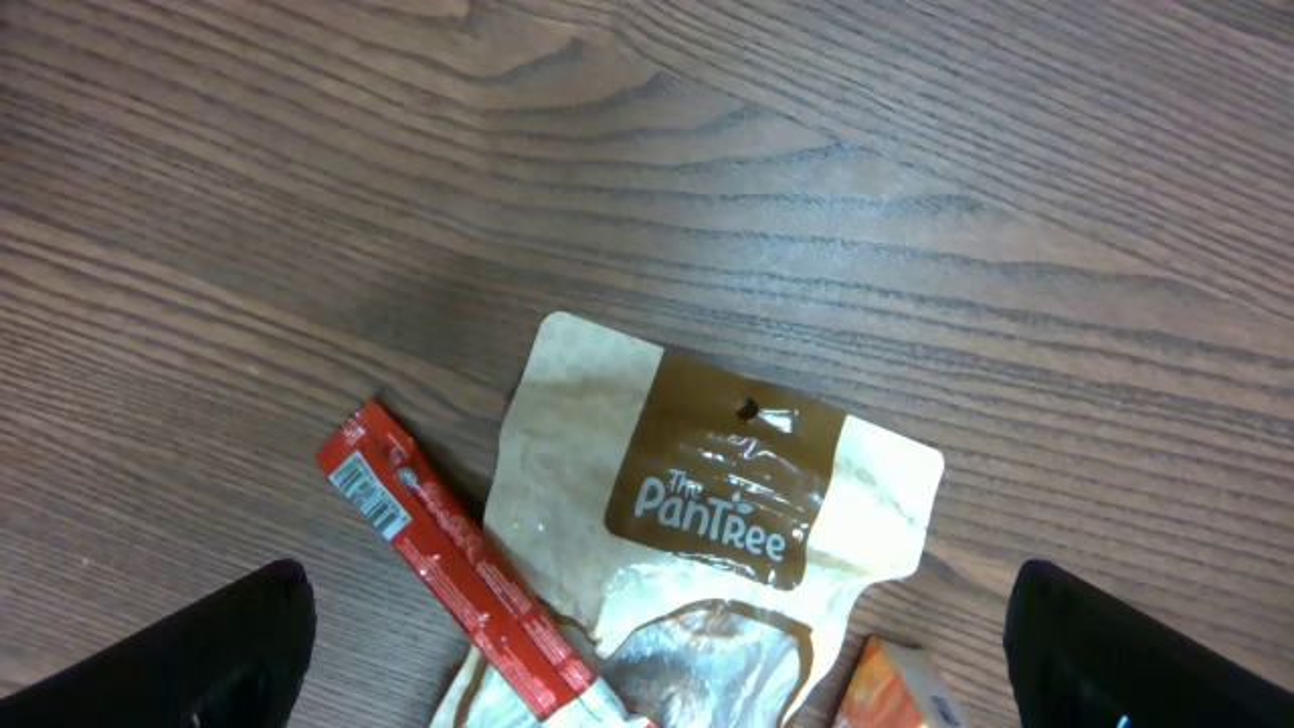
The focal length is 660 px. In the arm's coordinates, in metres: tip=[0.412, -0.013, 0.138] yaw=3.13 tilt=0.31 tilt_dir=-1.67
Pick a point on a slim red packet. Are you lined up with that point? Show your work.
Slim red packet: pixel (375, 466)
Spot straight below the gripper: (635, 409)
Error right in the image ≈ -0.092 m
Error up in the image ≈ -0.022 m
Image right, in the arm's axes = (cos(yaw), sin(yaw)) = (cos(3.13), sin(3.13)) = (-1.000, 0.012)
Image up, in the arm's axes = (-sin(yaw), cos(yaw)) = (-0.012, -1.000)
Move = error right * image right + error up * image up = -0.092 * (-1.000, 0.012) + (-0.022) * (-0.012, -1.000) = (0.092, 0.021) m
Goal = tip + move = (0.412, -0.013) + (0.092, 0.021) = (0.504, 0.008) m
Distance to move = sqrt(0.092^2 + 0.021^2) = 0.094 m
Lined up (within 0.02 m)? 0.094 >= 0.02, so no
